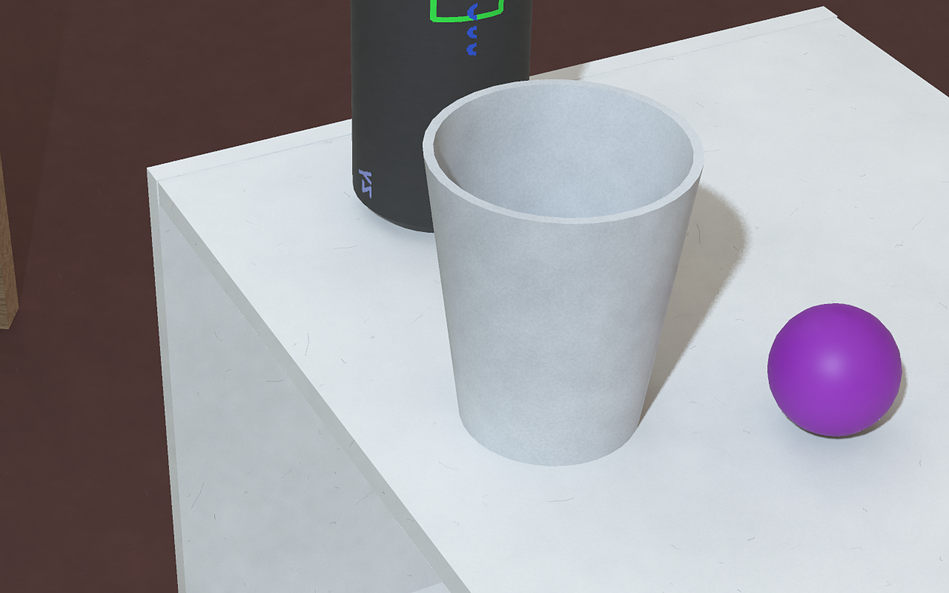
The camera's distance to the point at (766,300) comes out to twenty-eight inches.
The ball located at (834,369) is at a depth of twenty-five inches.
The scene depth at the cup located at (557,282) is twenty-three inches.
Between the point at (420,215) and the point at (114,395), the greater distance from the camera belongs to the point at (114,395).
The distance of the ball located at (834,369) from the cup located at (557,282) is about four inches.
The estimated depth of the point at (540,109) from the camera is twenty-five inches.
